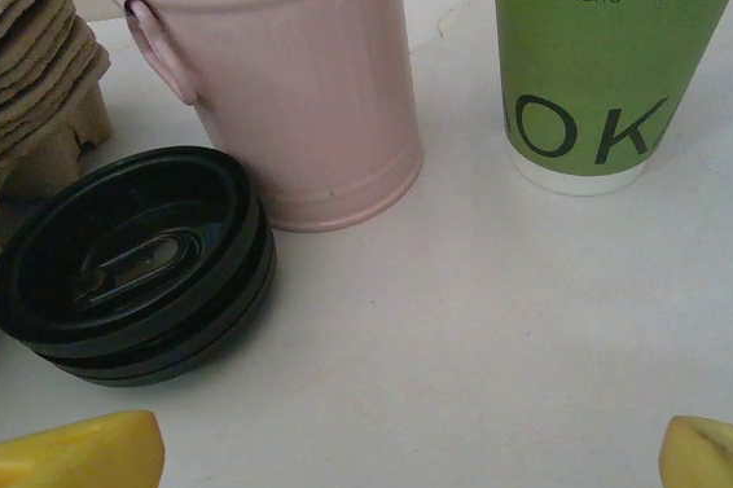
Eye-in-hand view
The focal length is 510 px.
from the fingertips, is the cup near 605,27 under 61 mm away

no

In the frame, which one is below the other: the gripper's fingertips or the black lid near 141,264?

the gripper's fingertips

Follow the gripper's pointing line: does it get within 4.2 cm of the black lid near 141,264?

no

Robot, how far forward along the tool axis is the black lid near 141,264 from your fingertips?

approximately 9.6 cm

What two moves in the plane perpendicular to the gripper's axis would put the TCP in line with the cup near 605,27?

right: 5.8 cm and up: 6.6 cm

